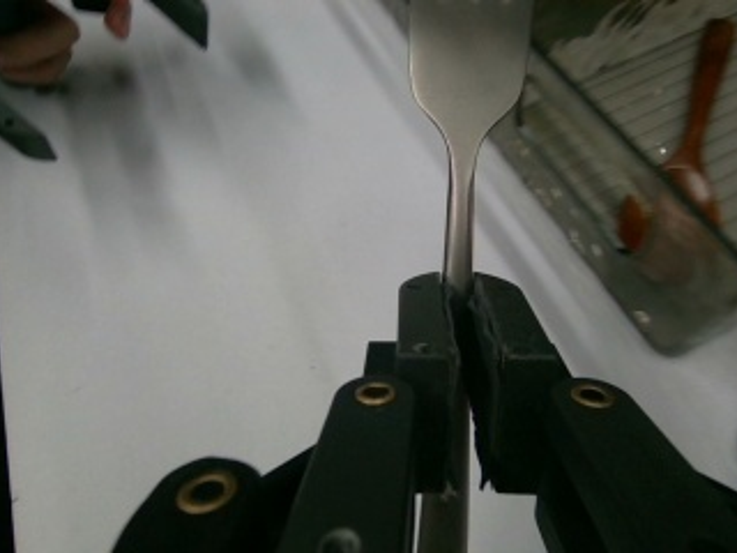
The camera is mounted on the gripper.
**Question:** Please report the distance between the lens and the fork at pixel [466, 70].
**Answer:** 8.4 centimetres

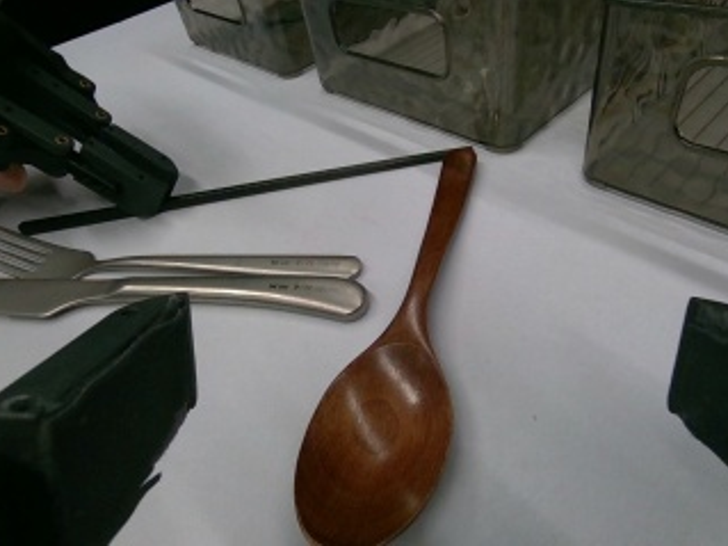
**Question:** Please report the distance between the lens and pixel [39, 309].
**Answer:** 21.6 centimetres

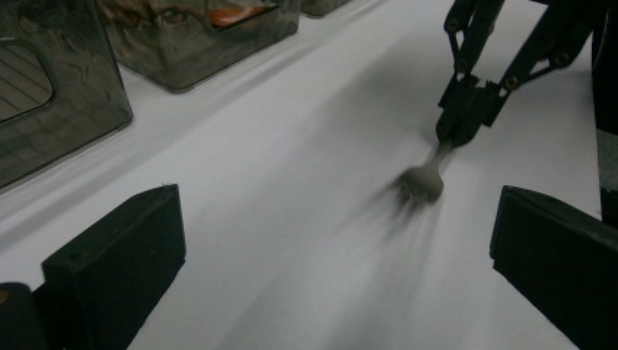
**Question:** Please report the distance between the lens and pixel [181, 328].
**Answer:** 12.0 centimetres

